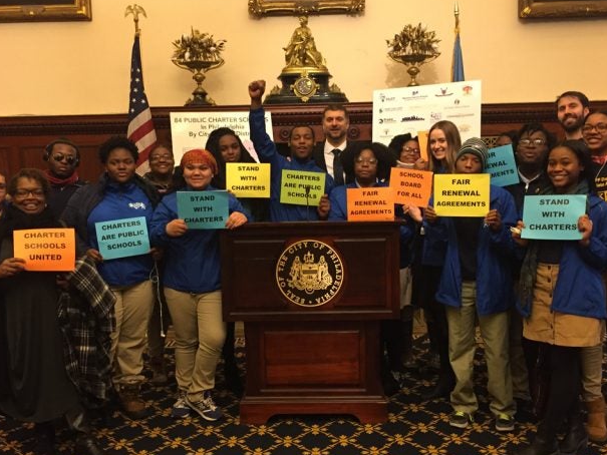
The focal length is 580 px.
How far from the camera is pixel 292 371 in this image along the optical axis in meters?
3.31

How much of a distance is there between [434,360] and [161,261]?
2092 millimetres

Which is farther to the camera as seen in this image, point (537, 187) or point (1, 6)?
point (1, 6)

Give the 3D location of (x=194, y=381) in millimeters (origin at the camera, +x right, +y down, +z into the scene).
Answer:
(-640, 902, 3395)

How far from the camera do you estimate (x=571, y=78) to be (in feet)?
20.8

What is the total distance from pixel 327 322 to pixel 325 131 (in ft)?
4.96

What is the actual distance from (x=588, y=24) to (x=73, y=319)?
5998mm

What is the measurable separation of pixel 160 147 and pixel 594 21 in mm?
4966

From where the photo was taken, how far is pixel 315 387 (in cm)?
333

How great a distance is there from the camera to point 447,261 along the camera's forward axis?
3.20 meters

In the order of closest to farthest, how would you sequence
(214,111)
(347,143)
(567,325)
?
(567,325), (347,143), (214,111)

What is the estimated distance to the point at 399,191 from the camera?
3.27 meters

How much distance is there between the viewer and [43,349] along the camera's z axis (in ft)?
9.24

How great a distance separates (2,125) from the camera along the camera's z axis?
623 cm

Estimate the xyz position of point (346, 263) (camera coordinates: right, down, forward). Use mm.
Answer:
(235, 195, 3193)

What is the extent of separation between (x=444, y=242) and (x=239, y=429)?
159 cm

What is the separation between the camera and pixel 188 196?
313cm

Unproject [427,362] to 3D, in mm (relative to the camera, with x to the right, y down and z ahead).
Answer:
(909, 988, 4267)

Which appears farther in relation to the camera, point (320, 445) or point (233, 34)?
point (233, 34)

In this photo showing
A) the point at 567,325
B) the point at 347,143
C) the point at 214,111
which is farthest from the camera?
the point at 214,111

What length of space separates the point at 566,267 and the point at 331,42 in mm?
4366

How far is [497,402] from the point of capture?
3205mm

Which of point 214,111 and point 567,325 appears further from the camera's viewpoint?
point 214,111
